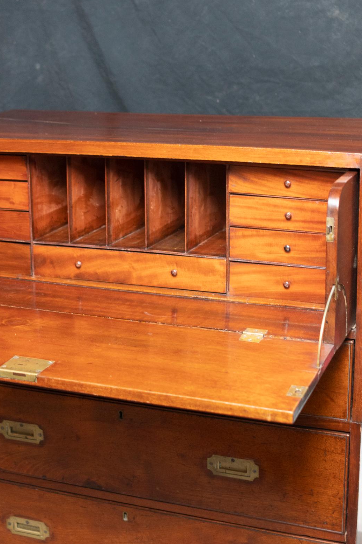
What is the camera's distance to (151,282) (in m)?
2.15

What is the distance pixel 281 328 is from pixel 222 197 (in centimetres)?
48

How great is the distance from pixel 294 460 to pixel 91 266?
628 mm

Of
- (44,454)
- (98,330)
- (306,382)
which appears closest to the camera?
(306,382)

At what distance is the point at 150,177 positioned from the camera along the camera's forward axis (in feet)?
6.97

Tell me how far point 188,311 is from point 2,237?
1.79 ft

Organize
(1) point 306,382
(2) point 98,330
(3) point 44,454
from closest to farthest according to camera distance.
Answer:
1. (1) point 306,382
2. (2) point 98,330
3. (3) point 44,454

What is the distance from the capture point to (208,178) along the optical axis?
218 centimetres

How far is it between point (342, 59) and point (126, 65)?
61 centimetres

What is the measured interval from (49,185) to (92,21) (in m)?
0.63

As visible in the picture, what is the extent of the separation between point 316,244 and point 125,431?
2.00ft

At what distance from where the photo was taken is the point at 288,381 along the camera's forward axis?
1.62 metres

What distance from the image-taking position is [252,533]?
212cm

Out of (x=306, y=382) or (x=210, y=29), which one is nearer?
(x=306, y=382)

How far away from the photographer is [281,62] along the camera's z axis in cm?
250

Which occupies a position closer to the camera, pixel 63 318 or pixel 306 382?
pixel 306 382

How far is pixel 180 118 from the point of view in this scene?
243cm

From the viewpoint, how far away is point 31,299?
6.94 ft

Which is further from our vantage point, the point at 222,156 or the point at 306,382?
the point at 222,156

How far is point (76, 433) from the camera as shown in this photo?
222cm

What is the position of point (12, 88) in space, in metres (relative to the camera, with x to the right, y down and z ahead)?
(-0.51, -0.55, 2.85)

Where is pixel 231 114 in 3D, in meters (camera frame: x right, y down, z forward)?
(0.14, -0.43, 2.59)

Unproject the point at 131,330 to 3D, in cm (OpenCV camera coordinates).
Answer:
(-10, 12, 190)
